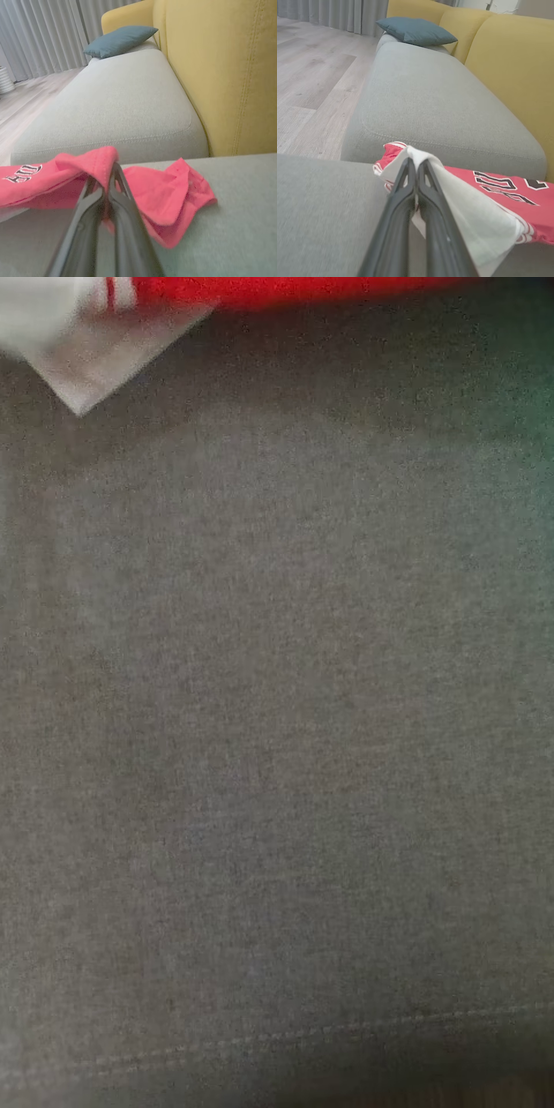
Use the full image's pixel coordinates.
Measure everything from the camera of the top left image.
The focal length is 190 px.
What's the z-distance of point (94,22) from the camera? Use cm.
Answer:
Approx. 315.0 cm.
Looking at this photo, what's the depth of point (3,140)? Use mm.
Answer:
Approx. 1364 mm.
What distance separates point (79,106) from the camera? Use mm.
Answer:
Approx. 610 mm.
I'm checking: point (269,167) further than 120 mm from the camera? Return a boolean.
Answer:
True
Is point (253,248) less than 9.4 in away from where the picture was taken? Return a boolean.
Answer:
True
